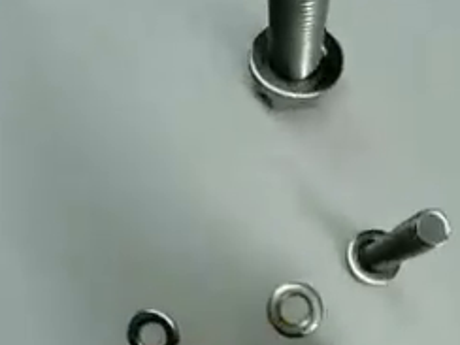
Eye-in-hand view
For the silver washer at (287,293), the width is 20 mm.
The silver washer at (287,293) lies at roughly 139 mm from the camera.
